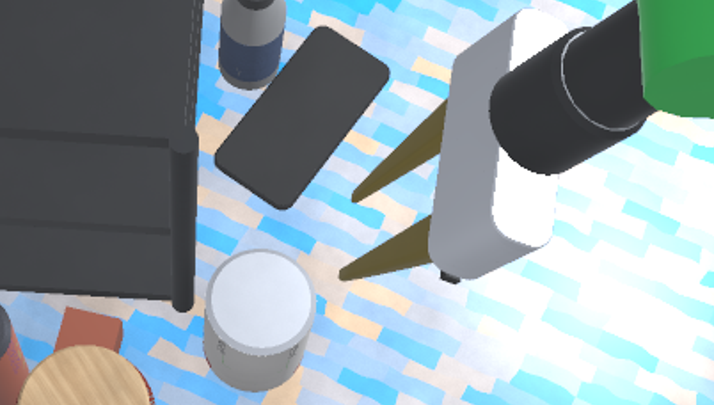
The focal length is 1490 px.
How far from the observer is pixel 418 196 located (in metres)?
1.139

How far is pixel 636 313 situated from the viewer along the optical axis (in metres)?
1.125

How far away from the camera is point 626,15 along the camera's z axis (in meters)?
0.621

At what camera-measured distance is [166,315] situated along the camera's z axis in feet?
3.556

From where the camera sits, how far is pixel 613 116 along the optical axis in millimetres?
645

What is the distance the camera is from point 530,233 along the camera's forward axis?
0.686 metres
